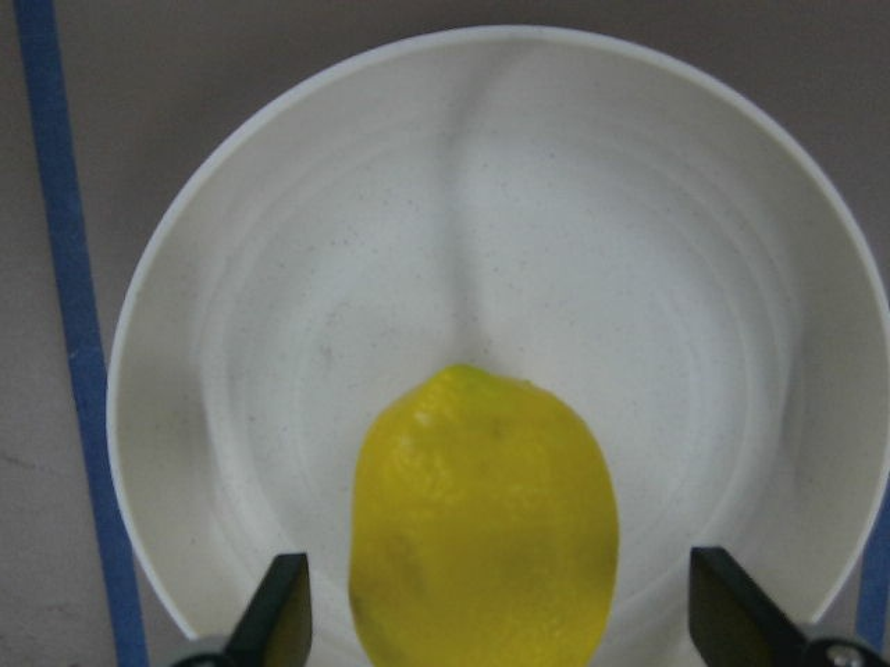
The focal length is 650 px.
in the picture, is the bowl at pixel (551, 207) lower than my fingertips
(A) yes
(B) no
B
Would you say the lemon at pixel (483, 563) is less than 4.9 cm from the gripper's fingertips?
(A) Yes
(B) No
A
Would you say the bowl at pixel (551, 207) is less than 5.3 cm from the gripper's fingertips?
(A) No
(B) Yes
A
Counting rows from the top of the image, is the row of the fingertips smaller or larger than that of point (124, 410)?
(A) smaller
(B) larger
B
